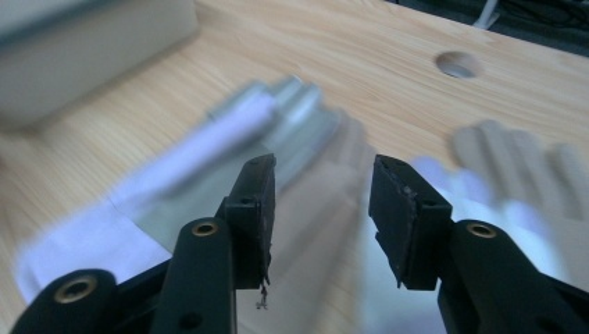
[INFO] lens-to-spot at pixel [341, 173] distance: 247 mm.
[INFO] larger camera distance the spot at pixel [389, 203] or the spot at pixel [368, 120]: The spot at pixel [368, 120].
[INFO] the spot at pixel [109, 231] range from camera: 219 mm.
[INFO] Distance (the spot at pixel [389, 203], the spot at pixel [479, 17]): 1719 mm.
